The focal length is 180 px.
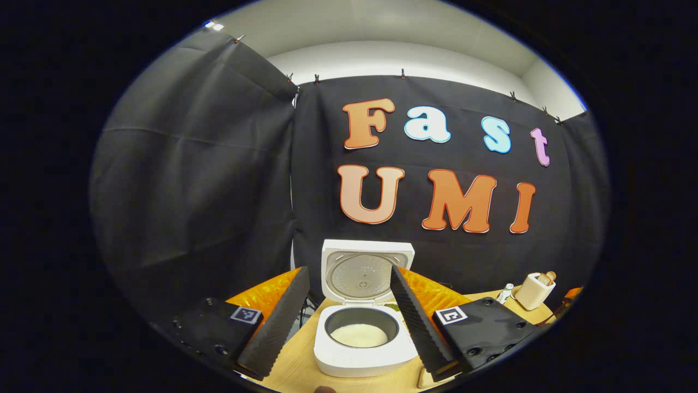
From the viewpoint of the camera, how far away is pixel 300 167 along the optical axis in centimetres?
93.3

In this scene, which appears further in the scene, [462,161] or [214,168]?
[462,161]

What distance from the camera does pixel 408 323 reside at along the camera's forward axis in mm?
83

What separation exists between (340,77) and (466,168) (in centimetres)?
93.4

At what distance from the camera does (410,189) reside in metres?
0.757

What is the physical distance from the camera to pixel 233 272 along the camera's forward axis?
0.542 meters

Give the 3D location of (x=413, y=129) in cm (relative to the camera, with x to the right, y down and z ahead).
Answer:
(30.5, -37.6, 74.0)

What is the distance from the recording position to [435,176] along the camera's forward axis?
0.713 m

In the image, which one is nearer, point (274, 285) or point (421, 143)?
point (274, 285)

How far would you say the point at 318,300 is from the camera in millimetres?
1007

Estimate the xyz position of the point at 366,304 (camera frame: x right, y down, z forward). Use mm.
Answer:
(54, 385, 456)

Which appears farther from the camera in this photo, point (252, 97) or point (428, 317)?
point (252, 97)

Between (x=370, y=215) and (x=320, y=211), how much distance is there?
0.282 m

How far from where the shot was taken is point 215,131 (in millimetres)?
442

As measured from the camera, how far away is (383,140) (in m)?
0.791

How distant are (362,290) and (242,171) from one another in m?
0.654

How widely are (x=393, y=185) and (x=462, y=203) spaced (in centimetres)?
34.4
